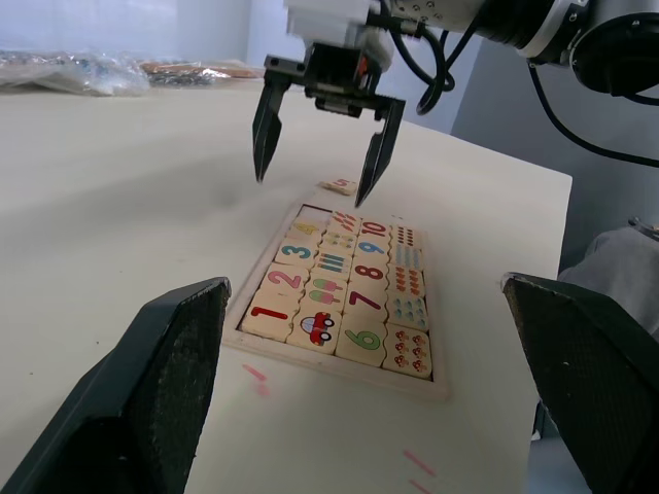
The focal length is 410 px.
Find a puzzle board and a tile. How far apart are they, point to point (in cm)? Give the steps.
Puzzle board: pixel (331, 301), depth ≈ 26.2 cm
Tile: pixel (362, 337), depth ≈ 24.0 cm
Difference across the image ≈ 2.6 cm
Depth difference = 26.2 − 24.0 = 2.2 cm
Total distance = √(difference across the image² + depth difference²) = √(2.6² + 2.2²) = 3.4 cm
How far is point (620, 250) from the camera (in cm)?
80.5
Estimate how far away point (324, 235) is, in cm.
33.6
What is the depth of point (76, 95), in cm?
52.7
